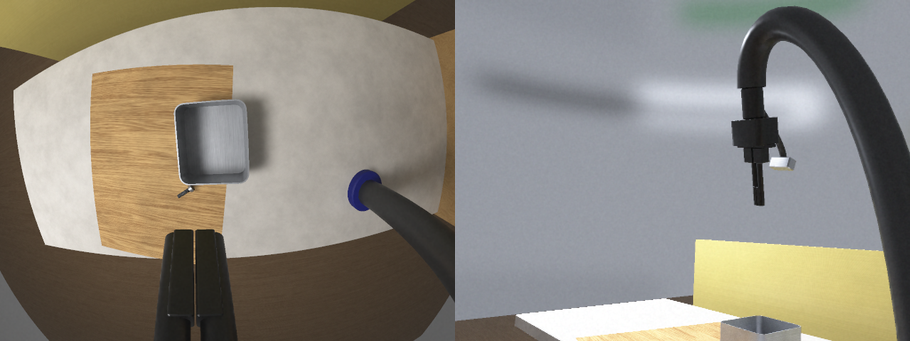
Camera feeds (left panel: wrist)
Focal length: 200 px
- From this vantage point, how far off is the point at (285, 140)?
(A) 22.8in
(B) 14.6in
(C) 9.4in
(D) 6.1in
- B
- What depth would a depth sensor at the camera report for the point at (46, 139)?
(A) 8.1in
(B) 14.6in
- B
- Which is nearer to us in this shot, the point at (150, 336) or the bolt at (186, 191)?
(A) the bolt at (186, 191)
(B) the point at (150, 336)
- A
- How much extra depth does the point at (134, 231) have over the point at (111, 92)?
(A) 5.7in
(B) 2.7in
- B
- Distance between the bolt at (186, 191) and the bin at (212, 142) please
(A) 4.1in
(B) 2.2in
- A
